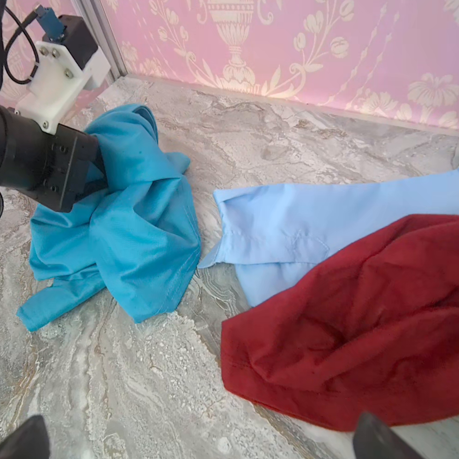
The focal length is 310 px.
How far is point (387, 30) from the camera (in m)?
0.352
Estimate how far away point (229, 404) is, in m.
0.256
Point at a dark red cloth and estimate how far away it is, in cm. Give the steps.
Position in the image: (406, 331)
Opposite edges: (429, 215), (429, 421)
Apparent size = 421 - 215 = 206 px
Real size ~ 12.8 cm
Distance = focal length * real size / apparent size = 310 * 12.8 / 206 = 19.3 cm
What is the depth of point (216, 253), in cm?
29.4
